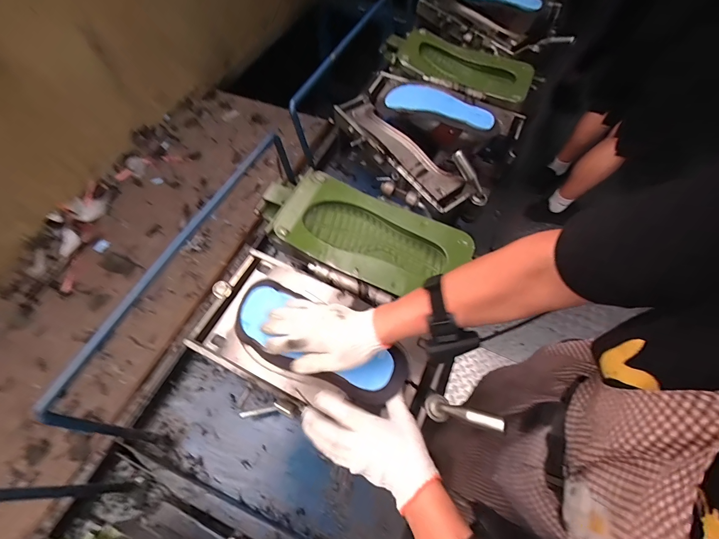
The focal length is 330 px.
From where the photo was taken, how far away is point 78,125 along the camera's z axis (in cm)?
78.8

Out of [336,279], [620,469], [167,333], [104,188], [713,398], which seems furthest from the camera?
[104,188]

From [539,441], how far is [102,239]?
951 millimetres

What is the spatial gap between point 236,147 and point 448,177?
0.591m

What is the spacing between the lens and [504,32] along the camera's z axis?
97.1 centimetres

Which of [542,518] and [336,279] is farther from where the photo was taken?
[336,279]

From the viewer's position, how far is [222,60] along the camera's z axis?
1177 millimetres

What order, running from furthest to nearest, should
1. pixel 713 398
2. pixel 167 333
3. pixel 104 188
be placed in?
pixel 104 188 > pixel 167 333 > pixel 713 398

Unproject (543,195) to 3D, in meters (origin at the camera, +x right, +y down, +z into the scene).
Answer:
(0.967, -0.389, 1.729)

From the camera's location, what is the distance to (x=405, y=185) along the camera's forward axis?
0.692m

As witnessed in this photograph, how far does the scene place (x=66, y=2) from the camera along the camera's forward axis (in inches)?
26.70

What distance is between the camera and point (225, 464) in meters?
0.567

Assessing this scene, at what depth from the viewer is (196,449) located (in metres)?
0.576

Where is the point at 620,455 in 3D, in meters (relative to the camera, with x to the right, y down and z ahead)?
(0.200, 0.143, 0.252)

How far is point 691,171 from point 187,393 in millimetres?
1833

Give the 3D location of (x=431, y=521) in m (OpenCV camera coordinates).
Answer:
(0.078, 0.274, 0.356)

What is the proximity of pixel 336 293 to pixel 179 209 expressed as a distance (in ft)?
1.782

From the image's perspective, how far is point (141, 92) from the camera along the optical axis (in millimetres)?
905

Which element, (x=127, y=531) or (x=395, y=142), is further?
(x=395, y=142)

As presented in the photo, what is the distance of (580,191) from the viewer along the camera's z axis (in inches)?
60.48

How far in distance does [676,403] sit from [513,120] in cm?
74.6

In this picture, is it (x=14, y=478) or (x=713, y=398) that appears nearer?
(x=713, y=398)

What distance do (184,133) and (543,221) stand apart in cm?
167.6
